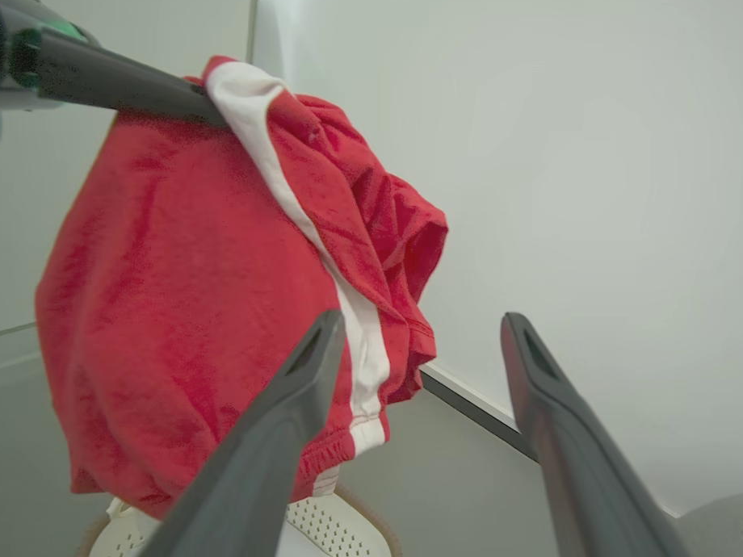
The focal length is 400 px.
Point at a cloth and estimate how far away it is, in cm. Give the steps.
Position in the image: (244, 227)
Opposite edges: (143, 509), (337, 108)
Size in the image = √((337 - 143)² + (509 - 108)²) = 445 px
Physical size ≈ 18.5 cm
Distance from the camera = focal length × physical size / size in the image = 400 × 18.5 / 445 = 16.6 cm
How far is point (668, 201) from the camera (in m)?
0.568
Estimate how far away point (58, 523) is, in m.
0.528
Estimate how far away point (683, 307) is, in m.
0.590
